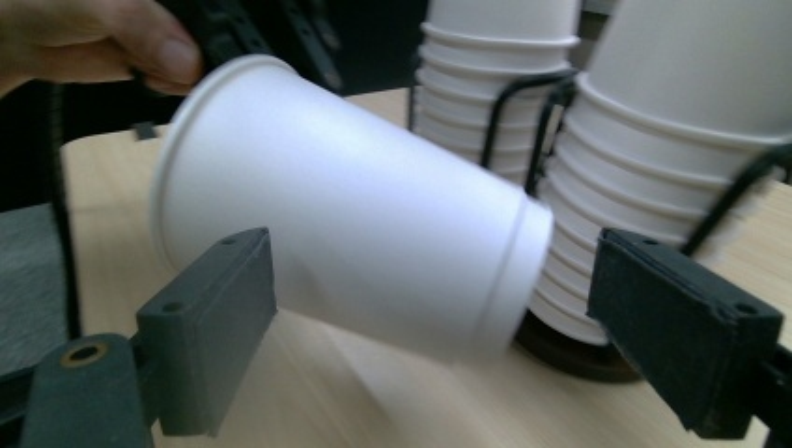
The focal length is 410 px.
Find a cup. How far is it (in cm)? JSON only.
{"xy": [355, 224], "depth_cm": 12.1}
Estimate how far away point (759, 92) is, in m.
0.14
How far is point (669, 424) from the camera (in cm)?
18.9
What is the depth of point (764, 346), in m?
0.06
